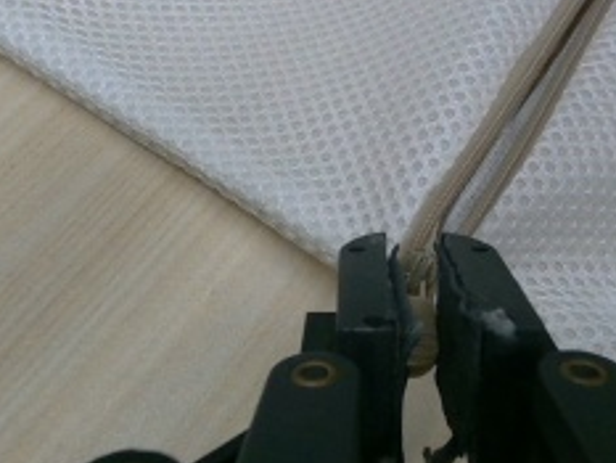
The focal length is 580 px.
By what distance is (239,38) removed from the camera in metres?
0.185

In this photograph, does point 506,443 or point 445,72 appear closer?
point 506,443

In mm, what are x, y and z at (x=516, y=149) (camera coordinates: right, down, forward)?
(59, -23, 156)

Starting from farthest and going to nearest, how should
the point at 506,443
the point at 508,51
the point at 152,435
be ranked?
1. the point at 508,51
2. the point at 152,435
3. the point at 506,443

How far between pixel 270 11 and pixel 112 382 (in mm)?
123

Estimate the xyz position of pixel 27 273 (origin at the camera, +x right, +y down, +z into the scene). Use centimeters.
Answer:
(-6.9, 1.1, 15.0)

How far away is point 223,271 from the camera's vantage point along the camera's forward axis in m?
0.152

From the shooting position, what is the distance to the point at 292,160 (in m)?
0.164

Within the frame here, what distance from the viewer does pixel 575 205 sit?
0.488 feet

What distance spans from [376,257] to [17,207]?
10.4 cm

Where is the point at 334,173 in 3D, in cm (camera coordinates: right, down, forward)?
(0.8, -1.6, 16.1)

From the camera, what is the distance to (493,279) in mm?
88

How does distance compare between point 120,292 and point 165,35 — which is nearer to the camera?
point 120,292

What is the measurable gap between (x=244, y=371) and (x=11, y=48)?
0.116 meters

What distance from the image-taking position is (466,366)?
8.0 cm

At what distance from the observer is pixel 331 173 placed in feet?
0.530

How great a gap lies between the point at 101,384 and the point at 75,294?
23 millimetres

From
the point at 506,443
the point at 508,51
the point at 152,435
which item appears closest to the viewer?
the point at 506,443

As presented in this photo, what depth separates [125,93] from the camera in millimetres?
172

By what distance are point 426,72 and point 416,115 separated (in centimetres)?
1.7

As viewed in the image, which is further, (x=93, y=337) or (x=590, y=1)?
(x=590, y=1)

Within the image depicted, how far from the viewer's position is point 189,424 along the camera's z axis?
0.138 meters

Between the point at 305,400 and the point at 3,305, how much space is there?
10.8 cm
